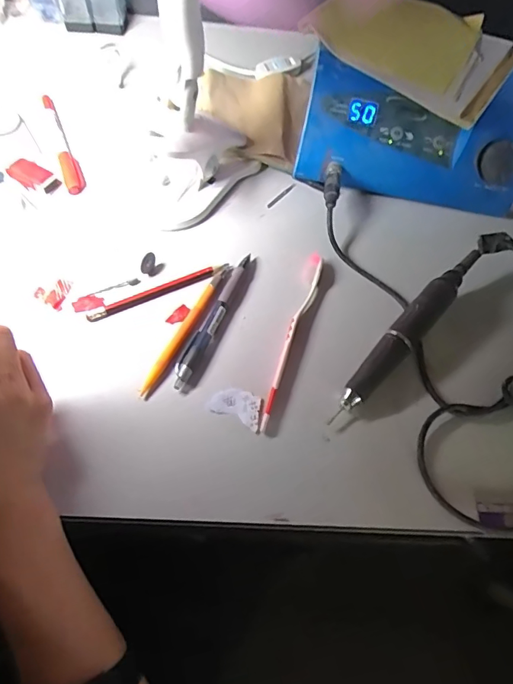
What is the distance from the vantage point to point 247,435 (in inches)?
14.58

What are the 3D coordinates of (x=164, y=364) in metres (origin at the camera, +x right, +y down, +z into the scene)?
(-0.074, 0.019, 0.386)

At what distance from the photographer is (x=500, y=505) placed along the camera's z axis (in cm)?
36.5

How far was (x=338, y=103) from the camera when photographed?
43.2 centimetres

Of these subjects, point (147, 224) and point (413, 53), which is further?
point (413, 53)

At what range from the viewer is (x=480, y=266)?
17.75 inches

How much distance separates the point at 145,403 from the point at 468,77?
1.369ft

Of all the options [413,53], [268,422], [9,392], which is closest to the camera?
[9,392]

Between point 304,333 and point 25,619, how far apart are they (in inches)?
11.00

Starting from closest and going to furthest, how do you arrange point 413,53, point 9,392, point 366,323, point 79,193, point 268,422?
point 9,392, point 268,422, point 366,323, point 79,193, point 413,53

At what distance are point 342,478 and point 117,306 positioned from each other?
9.09 inches

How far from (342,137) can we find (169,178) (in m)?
0.17

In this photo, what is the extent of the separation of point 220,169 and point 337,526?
0.34m

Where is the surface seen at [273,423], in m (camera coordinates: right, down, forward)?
(0.013, 0.064, 0.372)

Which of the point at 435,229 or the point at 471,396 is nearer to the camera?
the point at 471,396

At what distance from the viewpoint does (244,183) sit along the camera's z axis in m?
0.48

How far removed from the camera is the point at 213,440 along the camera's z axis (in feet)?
1.21

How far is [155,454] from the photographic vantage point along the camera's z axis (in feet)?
1.19

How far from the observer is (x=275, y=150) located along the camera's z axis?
1.577ft

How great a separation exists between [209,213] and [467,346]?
266mm

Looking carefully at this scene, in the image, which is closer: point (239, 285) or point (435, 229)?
point (239, 285)

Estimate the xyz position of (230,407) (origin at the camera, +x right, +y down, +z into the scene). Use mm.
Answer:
(-21, 52, 380)

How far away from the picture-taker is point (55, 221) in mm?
453
